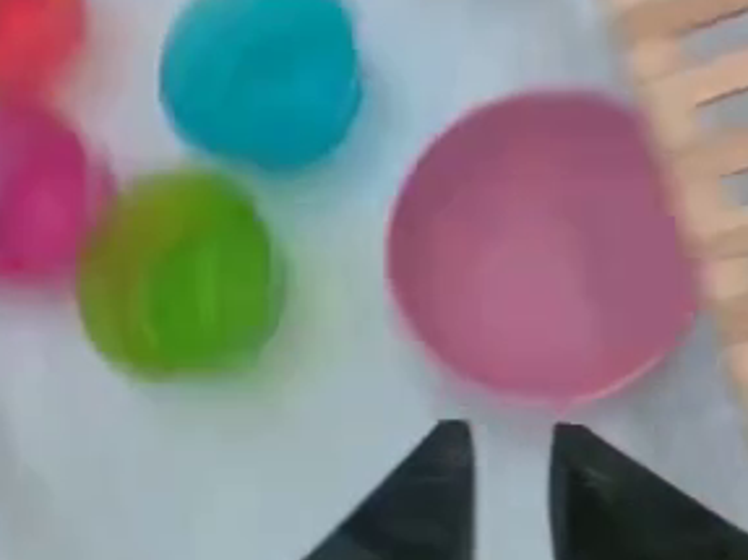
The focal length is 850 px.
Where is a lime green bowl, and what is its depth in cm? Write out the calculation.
Position in the image: (183, 269)
Edges: (181, 170), (181, 373)
Size in pixels = 373 - 170 = 203 px
Real size ≈ 12.3 cm
Depth = focal length × real size / size in pixels = 850 × 12.3 / 203 = 51.5 cm
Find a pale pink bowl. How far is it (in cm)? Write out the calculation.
Position in the image: (543, 282)
Edges: (481, 111), (585, 400)
Size in pixels = √((585 - 481)² + (400 - 111)²) = 307 px
Real size ≈ 16.0 cm
Depth = focal length × real size / size in pixels = 850 × 16.0 / 307 = 44.3 cm
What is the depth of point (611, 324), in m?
0.452
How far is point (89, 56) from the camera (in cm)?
57.2
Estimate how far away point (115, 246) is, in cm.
50.9
